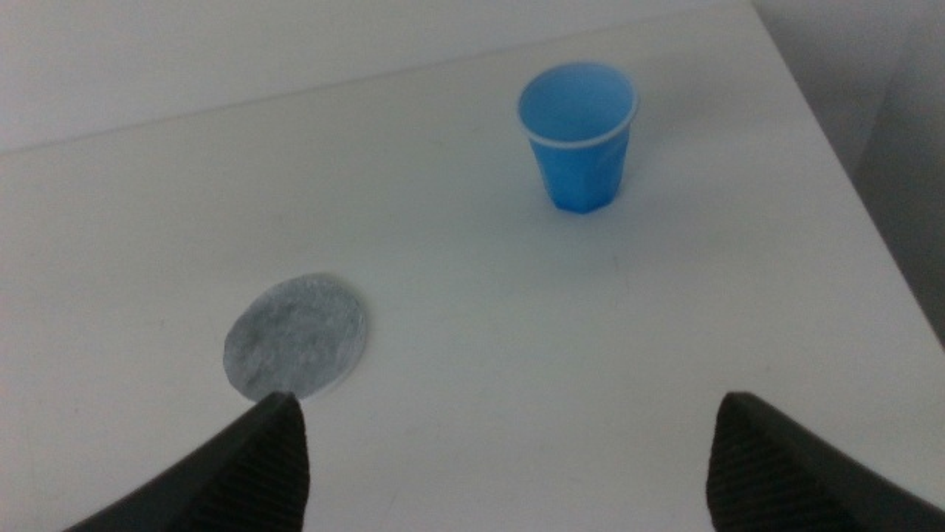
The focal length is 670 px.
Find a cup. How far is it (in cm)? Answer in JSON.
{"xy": [579, 102], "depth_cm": 40.7}
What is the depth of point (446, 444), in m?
0.360
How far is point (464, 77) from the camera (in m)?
0.540
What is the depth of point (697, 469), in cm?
32.8
